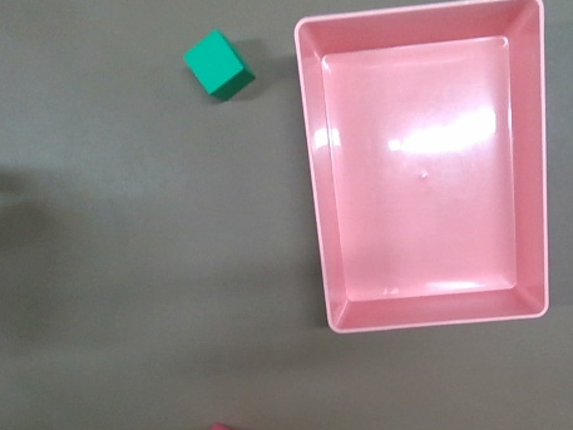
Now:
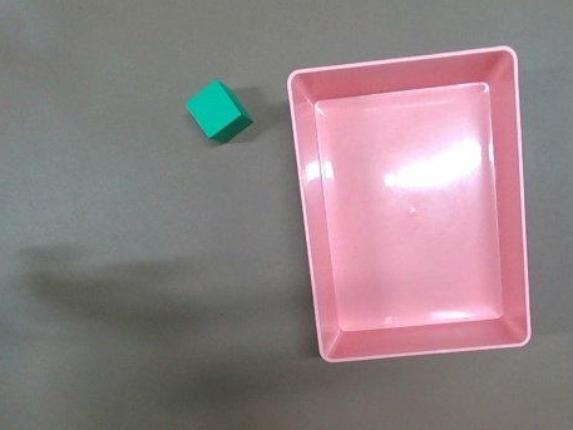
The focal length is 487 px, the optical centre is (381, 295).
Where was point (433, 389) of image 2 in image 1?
[442, 361]
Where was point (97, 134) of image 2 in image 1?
[88, 90]
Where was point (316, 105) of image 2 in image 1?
[323, 60]
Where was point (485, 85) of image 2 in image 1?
[505, 40]
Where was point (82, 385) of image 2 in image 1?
[80, 356]
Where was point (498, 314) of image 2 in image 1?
[512, 284]
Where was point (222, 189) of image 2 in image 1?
[223, 151]
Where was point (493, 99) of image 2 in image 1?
[513, 55]
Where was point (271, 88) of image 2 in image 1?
[275, 40]
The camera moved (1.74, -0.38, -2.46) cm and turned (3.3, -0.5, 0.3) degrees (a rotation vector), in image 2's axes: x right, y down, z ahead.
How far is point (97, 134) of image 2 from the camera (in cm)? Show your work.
Same point in image 1: (88, 90)
Lens distortion: small
Corrected for the turn = (88, 90) rotated by (-3.3, 0.5, -0.3) degrees = (99, 125)
Disparity in y = 125 - 134 = -9 px, too small to triangulate
Depth by eye: about 62.0 cm
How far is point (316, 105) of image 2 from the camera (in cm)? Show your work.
Same point in image 1: (323, 60)
Lens distortion: small
Corrected for the turn = (323, 60) rotated by (-3.3, 0.5, -0.3) degrees = (328, 94)
Disparity in x = 328 - 316 = 12 px
Pixels from centre = 328 - 381 = -53 px
Depth = (focal length * move right - pixels from centre * move ahead) / disparity = (487 * 1.74 - (-53) * (-2.46)) / 12 = (847.38 - 130.38) / 12 = 717 / 12 = 59.8 cm
